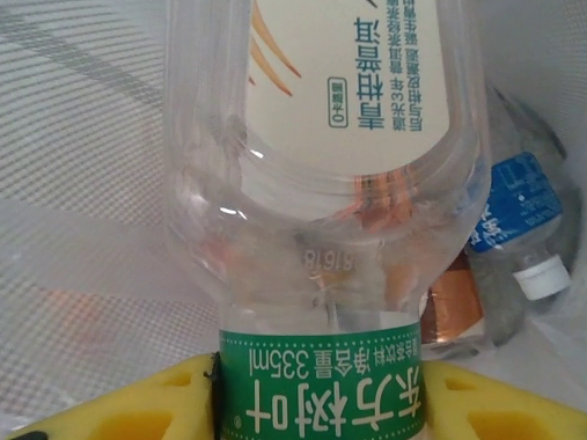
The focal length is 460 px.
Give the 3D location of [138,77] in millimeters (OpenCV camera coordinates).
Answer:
(-72, -66, 213)

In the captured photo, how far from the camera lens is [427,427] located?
3.06 inches

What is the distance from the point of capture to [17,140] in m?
0.176

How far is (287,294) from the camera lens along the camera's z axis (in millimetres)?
76

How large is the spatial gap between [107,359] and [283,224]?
13.0cm

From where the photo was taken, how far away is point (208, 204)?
81mm

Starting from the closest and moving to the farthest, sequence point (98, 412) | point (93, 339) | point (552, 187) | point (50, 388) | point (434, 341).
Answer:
point (98, 412)
point (50, 388)
point (93, 339)
point (434, 341)
point (552, 187)

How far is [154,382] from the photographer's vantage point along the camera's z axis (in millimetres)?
81

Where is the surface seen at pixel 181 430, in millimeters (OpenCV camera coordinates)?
(-16, 30, 66)

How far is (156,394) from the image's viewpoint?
0.077 metres

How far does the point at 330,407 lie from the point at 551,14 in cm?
18.6

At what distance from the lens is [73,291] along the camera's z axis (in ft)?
0.582

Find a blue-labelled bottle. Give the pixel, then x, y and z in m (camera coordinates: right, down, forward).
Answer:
[521,218], at (0.141, -0.001, 0.272)

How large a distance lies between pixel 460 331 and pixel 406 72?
238 millimetres

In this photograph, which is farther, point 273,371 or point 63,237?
point 63,237

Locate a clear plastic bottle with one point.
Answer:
(320, 159)

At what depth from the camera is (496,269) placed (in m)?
0.310

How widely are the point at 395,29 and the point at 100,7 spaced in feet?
0.491

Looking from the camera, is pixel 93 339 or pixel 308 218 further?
pixel 93 339
